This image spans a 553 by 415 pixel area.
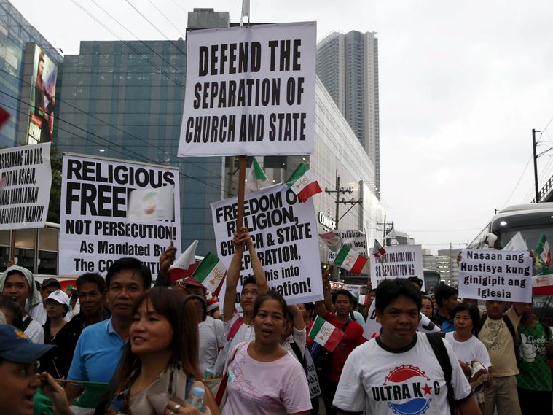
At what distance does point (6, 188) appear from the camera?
793 cm

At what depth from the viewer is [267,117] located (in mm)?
5684

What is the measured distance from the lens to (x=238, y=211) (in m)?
5.07

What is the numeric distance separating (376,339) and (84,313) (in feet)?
7.59

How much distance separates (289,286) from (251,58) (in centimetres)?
225

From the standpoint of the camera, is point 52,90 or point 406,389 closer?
point 406,389

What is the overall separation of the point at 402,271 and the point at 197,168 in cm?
4382

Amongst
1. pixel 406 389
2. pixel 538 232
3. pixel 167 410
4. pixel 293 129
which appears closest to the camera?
pixel 167 410

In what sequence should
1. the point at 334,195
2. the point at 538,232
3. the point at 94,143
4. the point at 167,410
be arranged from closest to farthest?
the point at 167,410 < the point at 538,232 < the point at 94,143 < the point at 334,195

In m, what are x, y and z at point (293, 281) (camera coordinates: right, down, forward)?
(0.16, 0.70, 5.65)

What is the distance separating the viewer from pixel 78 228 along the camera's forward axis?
20.5 feet

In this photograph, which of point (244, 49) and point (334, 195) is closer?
point (244, 49)

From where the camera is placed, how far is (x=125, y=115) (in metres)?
56.9

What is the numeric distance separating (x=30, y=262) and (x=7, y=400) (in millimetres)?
13496

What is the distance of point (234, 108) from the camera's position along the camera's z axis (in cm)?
577

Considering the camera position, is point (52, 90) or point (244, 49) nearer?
point (244, 49)

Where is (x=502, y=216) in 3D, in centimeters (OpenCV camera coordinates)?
(533, 21, 1399)

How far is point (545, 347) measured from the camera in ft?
22.4

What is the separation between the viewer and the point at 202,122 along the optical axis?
5837mm

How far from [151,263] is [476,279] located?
13.8ft

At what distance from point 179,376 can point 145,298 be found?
15.6 inches

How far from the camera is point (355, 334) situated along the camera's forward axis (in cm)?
697

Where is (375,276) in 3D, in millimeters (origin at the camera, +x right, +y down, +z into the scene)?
(1892, 1308, 11333)
